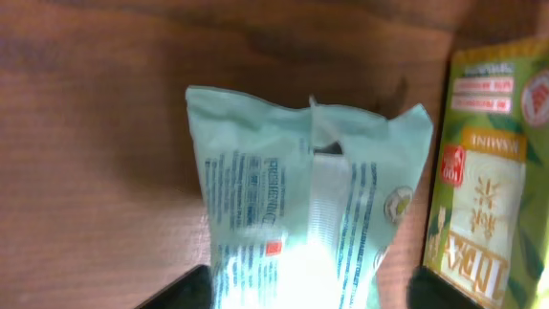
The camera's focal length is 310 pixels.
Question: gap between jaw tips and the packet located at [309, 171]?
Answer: The packet located at [309, 171] is 3.4cm away.

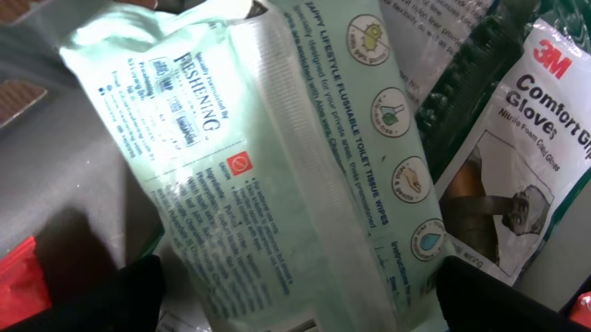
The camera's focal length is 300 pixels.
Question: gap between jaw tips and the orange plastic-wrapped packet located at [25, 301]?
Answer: The orange plastic-wrapped packet located at [25, 301] is 7.1cm away.

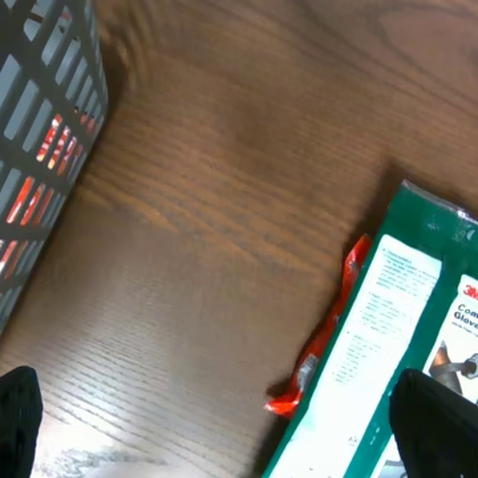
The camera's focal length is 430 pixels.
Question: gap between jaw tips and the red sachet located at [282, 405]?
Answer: The red sachet located at [282, 405] is 28.2cm away.

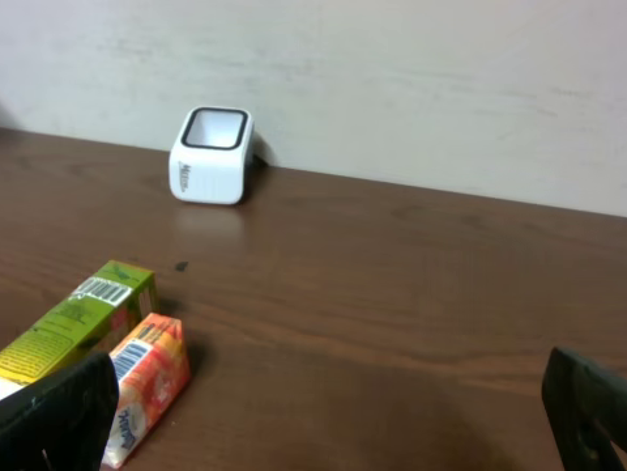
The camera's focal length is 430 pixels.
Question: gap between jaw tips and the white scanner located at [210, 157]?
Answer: The white scanner located at [210, 157] is 42.8cm away.

